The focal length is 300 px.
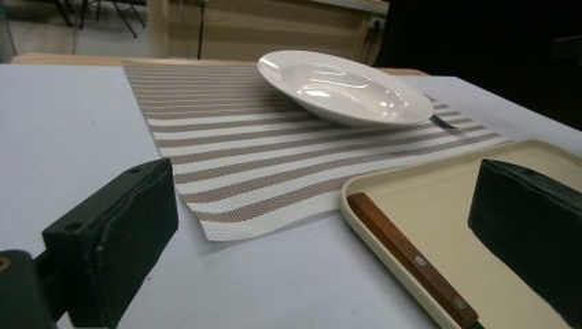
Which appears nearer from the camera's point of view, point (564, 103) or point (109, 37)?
point (564, 103)

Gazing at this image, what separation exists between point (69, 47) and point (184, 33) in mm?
1460

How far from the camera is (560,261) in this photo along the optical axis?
6.5 cm

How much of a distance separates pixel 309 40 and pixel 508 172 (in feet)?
5.96

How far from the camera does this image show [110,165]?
19.9 cm

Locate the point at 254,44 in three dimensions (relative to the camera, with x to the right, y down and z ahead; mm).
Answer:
(-184, -631, 1566)

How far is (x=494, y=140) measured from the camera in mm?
397

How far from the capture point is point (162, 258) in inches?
6.02

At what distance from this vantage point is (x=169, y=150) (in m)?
0.23

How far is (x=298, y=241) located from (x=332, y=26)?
72.36 inches

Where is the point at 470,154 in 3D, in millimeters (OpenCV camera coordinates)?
(191, -10, 313)

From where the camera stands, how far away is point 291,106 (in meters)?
0.34

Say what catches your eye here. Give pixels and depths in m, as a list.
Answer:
- beige tray (424, 199): 0.240 m
- white deep plate (341, 85): 0.416 m
- striped placemat (261, 147): 0.257 m
- wooden-handled knife (412, 261): 0.169 m
- pale blue sheet (62, 129): 0.220 m

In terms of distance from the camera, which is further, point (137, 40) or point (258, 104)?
point (137, 40)

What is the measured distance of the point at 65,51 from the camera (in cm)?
211.4

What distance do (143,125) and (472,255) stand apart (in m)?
0.27

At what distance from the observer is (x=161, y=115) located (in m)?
0.27

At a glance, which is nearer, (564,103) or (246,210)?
(246,210)
